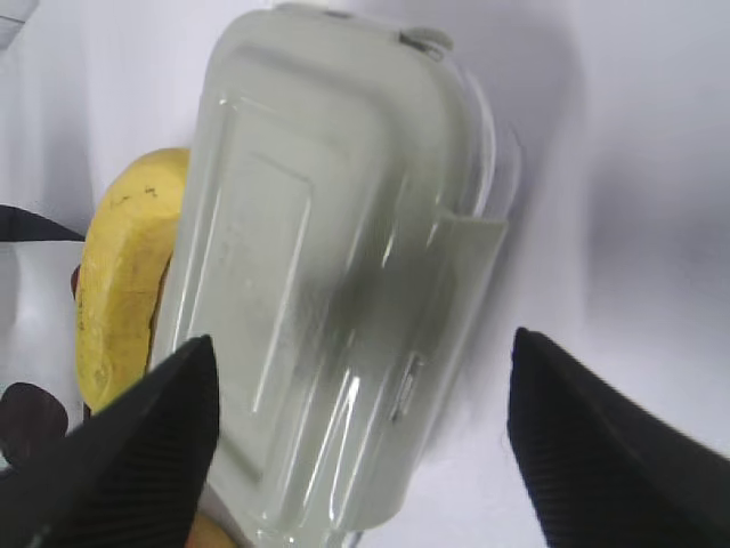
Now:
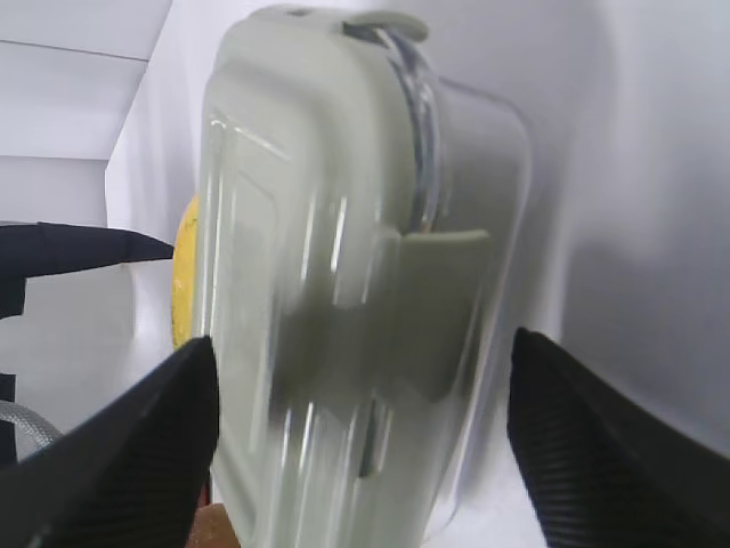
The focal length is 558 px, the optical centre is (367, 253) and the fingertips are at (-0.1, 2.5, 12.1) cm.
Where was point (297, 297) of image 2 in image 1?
[342, 268]
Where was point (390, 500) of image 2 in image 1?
[400, 446]
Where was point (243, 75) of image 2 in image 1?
[267, 63]
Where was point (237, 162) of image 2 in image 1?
[252, 144]
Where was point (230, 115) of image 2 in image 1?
[248, 98]
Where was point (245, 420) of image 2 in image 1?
[251, 386]
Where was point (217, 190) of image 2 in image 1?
[218, 168]
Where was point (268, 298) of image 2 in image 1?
[297, 270]
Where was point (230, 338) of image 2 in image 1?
[228, 309]
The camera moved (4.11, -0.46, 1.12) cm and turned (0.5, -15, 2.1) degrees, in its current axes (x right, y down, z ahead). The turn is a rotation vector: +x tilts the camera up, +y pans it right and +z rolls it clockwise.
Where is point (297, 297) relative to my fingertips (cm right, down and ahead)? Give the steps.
Same point in image 1: (342, 268)
Lens distortion: small
Corrected for the turn = (342, 268) rotated by (-0.5, 15, -2.1) degrees = (491, 271)
Parallax in x = 491 − 297 = 194 px
Pixels from centre = 491 − 367 = 124 px
Depth = (focal length × move right − pixels from centre × move ahead) / parallax = (558 × 4.11 − 124 × 1.12) / 194 = (2293.38 − 138.88) / 194 = 2154.5 / 194 = 11.1 cm
Right of the camera = (x − centre x) × depth / focal length = (297 − 367) × 11.1 / 558 = -1.4 cm
Down from the camera = (y − centre y) × depth / focal length = (297 − 253) × 11.1 / 558 = 0.9 cm
Offset = (right, down, depth) − fingertips = (-1.4, 0.9, 11.1) − (-0.1, 2.5, 12.1) = (-1.3, -1.6, -1.0) cm
Between the fingers? no
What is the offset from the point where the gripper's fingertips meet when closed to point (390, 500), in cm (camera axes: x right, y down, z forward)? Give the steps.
Same point in image 1: (400, 446)
Lens distortion: small
Corrected for the turn = (400, 446) rotated by (-0.5, 15, -2.1) degrees = (561, 458)
Parallax in x = 561 − 390 = 171 px
Pixels from centre = 561 − 367 = 194 px
Depth = (focal length × move right − pixels from centre × move ahead) / parallax = (558 × 4.11 − 194 × 1.12) / 171 = (2293.38 − 217.28) / 171 = 2076.1 / 171 = 12.1 cm
Right of the camera = (x − centre x) × depth / focal length = (390 − 367) × 12.1 / 558 = 0.5 cm
Down from the camera = (y − centre y) × depth / focal length = (500 − 253) × 12.1 / 558 = 5.4 cm
Offset = (right, down, depth) − fingertips = (0.5, 5.4, 12.1) − (-0.1, 2.5, 12.1) = (0.6, 2.9, 0.0) cm
Between the fingers? no
